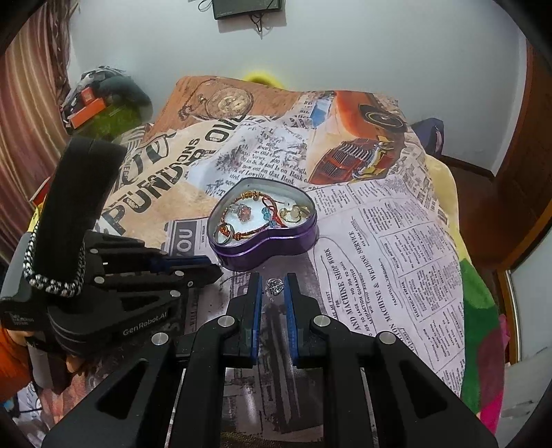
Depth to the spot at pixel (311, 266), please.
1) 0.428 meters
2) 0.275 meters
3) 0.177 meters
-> 3)
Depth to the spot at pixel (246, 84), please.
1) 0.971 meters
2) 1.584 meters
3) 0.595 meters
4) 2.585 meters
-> 3)
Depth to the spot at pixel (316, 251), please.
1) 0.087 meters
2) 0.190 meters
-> 2)
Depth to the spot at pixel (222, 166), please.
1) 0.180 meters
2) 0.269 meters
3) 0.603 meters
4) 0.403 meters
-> 2)
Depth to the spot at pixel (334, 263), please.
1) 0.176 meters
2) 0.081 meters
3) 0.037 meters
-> 1)
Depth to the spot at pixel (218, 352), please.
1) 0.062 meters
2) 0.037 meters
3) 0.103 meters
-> 1)
